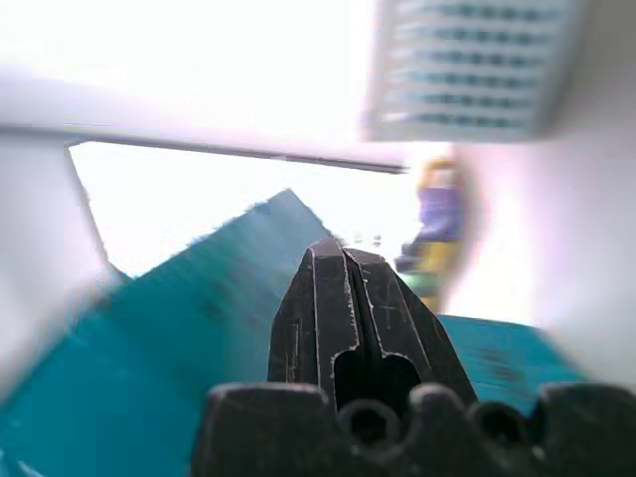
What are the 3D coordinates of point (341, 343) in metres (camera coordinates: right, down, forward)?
(0.004, 0.016, 0.061)

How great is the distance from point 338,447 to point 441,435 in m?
0.013

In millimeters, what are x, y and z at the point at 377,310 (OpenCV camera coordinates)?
(11, 13, 68)

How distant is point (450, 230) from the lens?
443 millimetres

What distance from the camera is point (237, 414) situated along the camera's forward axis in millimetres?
46

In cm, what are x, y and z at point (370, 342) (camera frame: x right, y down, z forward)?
(0.9, 1.7, 6.3)

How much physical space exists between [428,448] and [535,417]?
0.016 meters

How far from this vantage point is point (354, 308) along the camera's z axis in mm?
68

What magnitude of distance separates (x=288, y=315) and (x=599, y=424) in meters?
0.046

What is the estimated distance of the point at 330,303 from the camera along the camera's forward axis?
0.068 m

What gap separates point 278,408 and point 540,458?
3.2 cm

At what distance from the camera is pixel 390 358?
60 millimetres

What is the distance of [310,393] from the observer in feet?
0.165

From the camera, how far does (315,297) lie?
6.9cm

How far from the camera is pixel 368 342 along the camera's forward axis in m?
0.064

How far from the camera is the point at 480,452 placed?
4.7cm
